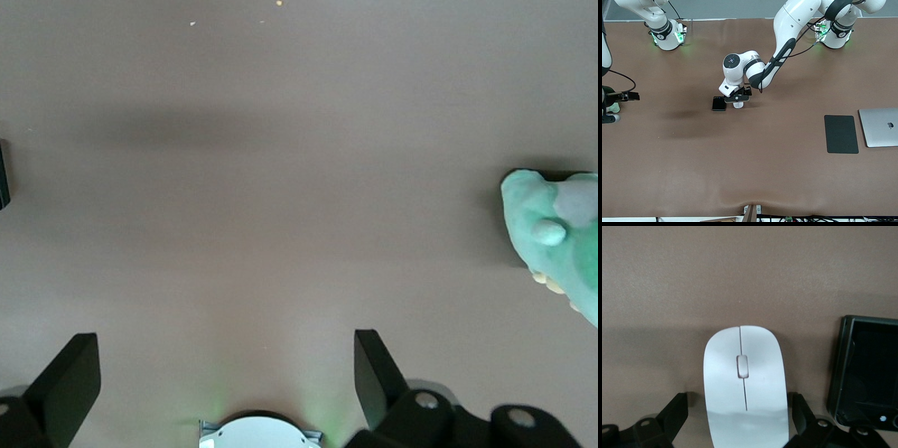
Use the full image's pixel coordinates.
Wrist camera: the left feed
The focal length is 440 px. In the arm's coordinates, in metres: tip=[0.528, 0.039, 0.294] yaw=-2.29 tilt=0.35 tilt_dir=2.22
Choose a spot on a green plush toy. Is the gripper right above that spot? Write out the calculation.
Green plush toy: at (564, 247)
Spot straight below the gripper: (261, 110)
Error right in the picture ≈ 0.263 m
Error up in the picture ≈ -0.090 m
Picture right, in the arm's axes = (cos(yaw), sin(yaw)) = (cos(-2.29), sin(-2.29)) = (-0.659, -0.752)
Picture up, in the arm's axes = (-sin(yaw), cos(yaw)) = (0.752, -0.659)
Move = error right · picture right + error up · picture up = 0.263 · (-0.659, -0.752) + (-0.090) · (0.752, -0.659) = (-0.241, -0.138) m
New position = tip + move = (0.528, 0.039) + (-0.241, -0.138) = (0.287, -0.099) m
Distance to move = √((-0.241)² + (-0.138)²) = 0.278 m
Lined up (within 0.02 m)? 0.278 ≥ 0.02, so no
